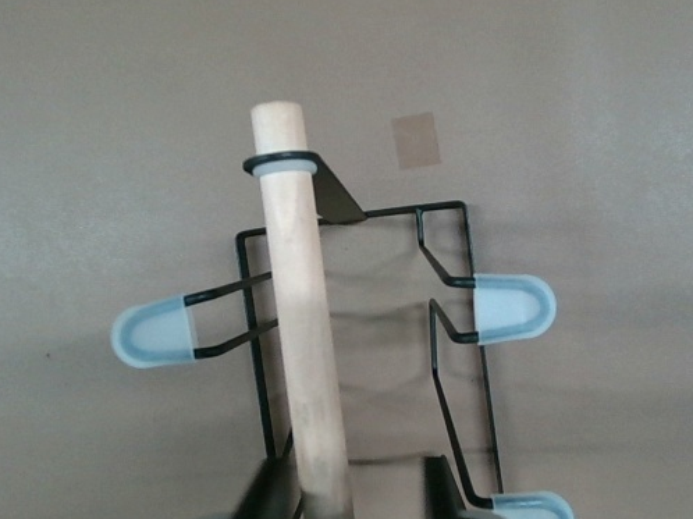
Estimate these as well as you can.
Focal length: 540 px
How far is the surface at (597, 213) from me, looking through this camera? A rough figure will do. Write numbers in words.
Twenty-nine centimetres.
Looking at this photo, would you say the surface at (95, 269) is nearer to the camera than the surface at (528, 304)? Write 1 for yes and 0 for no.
0
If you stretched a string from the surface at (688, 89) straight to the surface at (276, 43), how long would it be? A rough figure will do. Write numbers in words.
Twenty-three centimetres.
